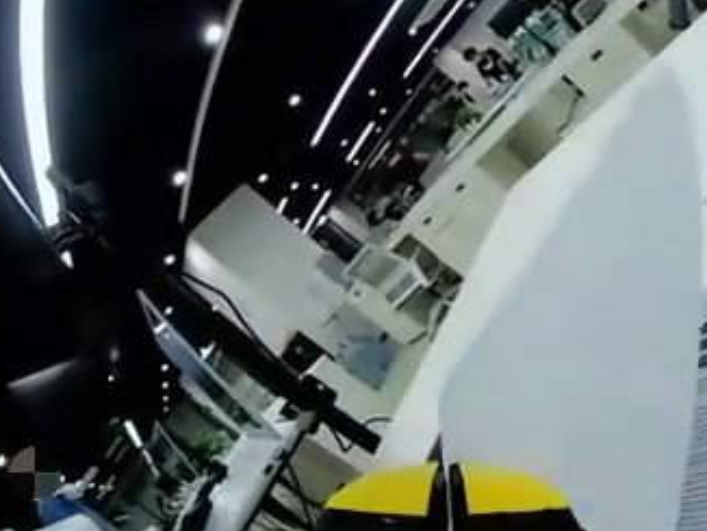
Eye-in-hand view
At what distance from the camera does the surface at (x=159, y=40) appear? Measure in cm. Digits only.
274
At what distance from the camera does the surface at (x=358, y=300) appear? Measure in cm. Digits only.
372
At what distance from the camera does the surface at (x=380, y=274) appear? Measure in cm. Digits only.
347
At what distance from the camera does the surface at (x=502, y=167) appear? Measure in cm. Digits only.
267
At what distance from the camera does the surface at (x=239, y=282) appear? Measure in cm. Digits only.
450
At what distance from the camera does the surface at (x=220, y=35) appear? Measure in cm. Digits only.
284
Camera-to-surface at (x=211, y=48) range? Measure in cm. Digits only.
297
